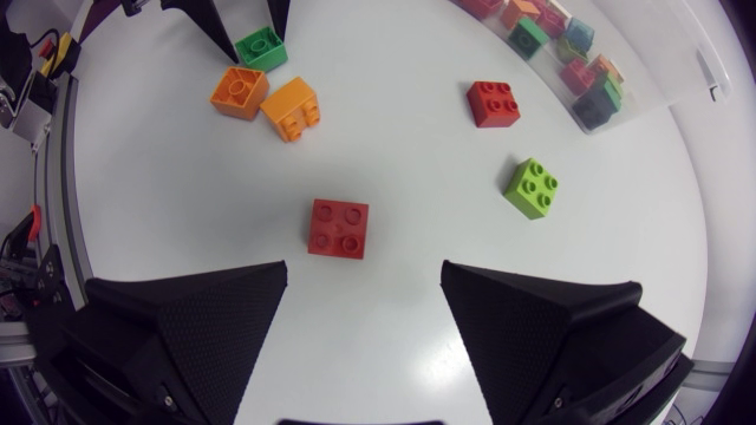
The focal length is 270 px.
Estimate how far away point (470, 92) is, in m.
0.186
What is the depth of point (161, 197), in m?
0.163
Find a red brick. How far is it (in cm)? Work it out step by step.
Position in the image: (339, 227)
Endpoints: (309, 225), (366, 232)
Apparent size = √((366 − 309)² + (232 − 225)²) = 57 px
Actual size ≈ 3.2 cm
Distance = focal length × actual size / apparent size = 270 × 3.2 / 57 = 15.2 cm
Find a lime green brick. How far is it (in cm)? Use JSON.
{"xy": [533, 188], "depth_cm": 16.0}
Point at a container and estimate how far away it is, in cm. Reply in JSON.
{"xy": [567, 59], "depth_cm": 16.2}
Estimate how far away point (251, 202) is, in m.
0.167
